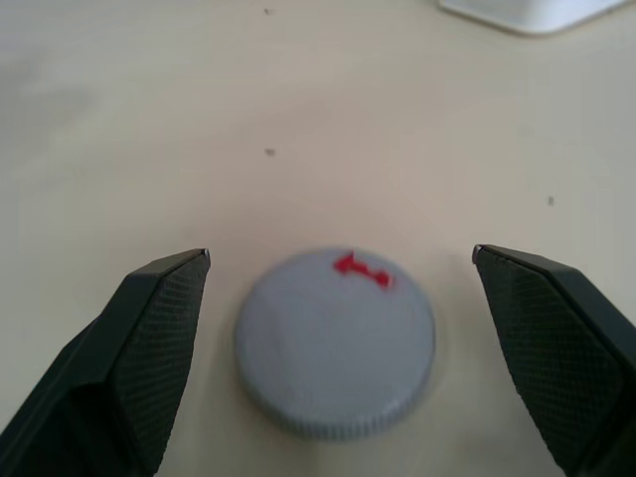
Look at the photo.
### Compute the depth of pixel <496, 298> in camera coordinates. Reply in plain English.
Along the camera's viewing axis, pixel <496, 298> is 8.8 cm out.

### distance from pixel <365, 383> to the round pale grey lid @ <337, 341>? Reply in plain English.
Taking depth into account, pixel <365, 383> and the round pale grey lid @ <337, 341> are 1.2 cm apart.

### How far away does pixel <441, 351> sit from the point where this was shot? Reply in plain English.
The z-distance from the camera to pixel <441, 351> is 9.7 cm.

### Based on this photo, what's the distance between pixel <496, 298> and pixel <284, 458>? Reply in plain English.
The distance separating pixel <496, 298> and pixel <284, 458> is roughly 5.9 cm.

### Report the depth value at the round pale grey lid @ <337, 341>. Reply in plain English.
The round pale grey lid @ <337, 341> sits 9.3 cm from the camera.

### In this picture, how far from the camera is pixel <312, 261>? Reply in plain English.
The depth at pixel <312, 261> is 11.0 cm.

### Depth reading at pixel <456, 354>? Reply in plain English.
In this image, the depth of pixel <456, 354> is roughly 9.6 cm.

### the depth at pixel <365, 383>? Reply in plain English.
The range from the camera to pixel <365, 383> is 8.7 cm.

